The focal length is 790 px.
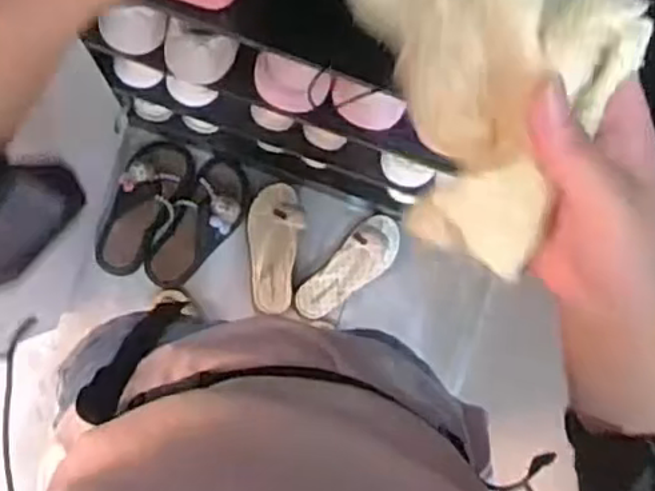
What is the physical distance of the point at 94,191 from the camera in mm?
1441

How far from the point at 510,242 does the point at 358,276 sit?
1.193m

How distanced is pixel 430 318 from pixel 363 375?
1064 millimetres

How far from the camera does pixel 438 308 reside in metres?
1.577

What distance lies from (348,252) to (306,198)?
135mm

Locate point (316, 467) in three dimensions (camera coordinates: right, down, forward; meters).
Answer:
(-0.005, 0.110, 0.391)

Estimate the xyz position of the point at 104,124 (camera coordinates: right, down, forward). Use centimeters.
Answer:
(-39.1, -21.2, 137.6)

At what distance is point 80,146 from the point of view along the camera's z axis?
138.1cm

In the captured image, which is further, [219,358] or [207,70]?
[207,70]

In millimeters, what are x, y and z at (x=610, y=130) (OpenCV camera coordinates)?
(116, -47, 330)

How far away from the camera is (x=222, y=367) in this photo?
1.724 feet

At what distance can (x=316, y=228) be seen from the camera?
1.535m

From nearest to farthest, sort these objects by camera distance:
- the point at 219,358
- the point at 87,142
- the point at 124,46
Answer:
the point at 219,358 < the point at 124,46 < the point at 87,142

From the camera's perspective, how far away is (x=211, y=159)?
1.516 meters

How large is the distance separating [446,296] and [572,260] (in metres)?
1.227

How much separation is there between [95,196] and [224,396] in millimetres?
1038

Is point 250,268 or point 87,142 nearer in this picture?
point 87,142

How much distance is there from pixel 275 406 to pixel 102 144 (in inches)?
40.66

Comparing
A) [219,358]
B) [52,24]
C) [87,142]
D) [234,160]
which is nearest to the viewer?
[52,24]

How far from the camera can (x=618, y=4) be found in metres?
0.303

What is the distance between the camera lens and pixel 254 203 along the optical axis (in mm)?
1541

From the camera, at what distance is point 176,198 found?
150.7 cm

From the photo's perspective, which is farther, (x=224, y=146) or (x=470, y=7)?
(x=224, y=146)
